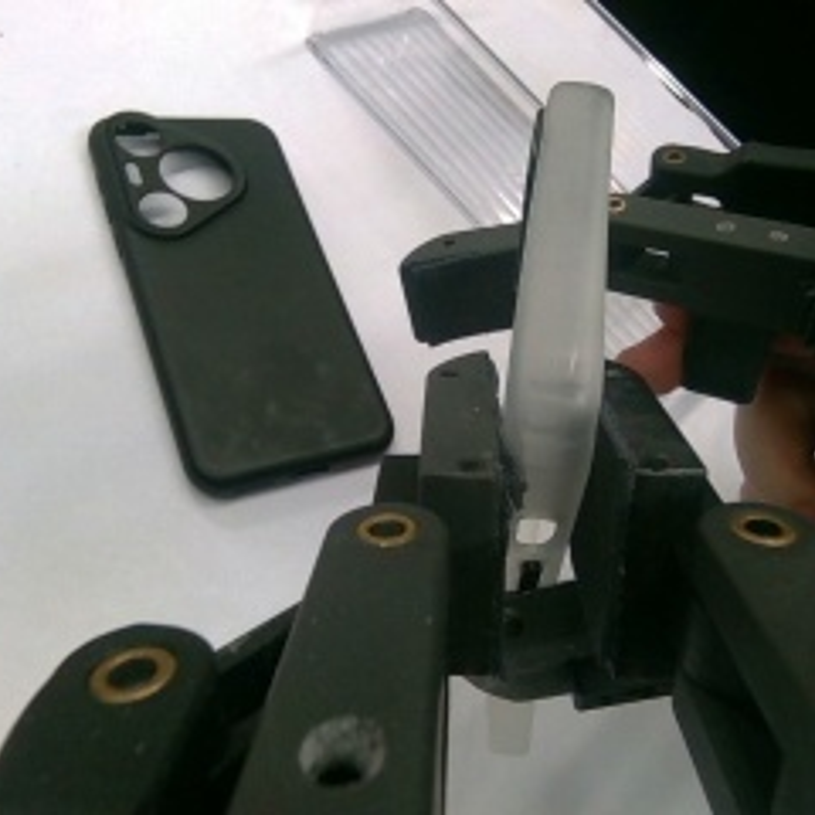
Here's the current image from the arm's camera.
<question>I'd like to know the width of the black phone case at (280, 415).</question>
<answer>7.5 cm</answer>
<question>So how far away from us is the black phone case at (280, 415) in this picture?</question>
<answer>26.2 cm</answer>
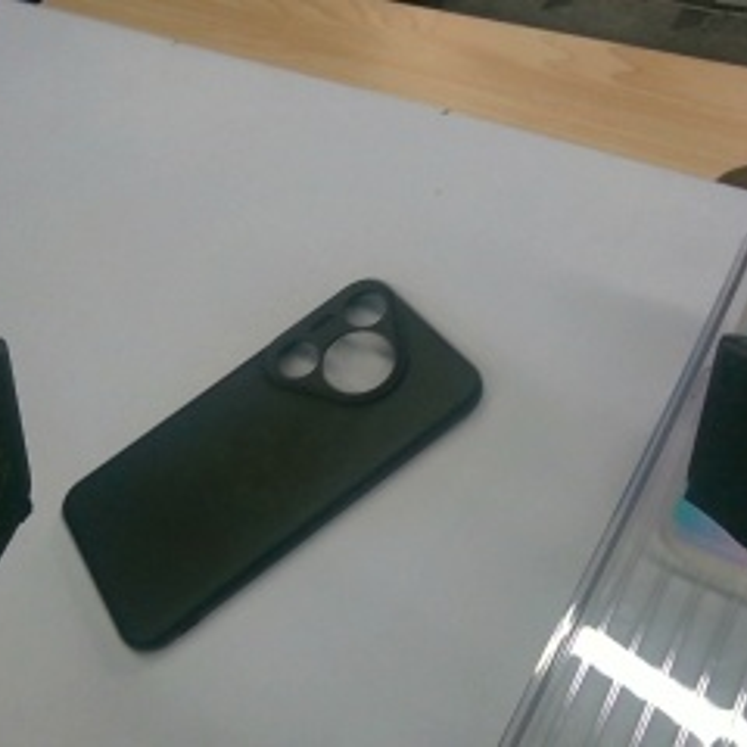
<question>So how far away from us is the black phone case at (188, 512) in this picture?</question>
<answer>25.6 cm</answer>
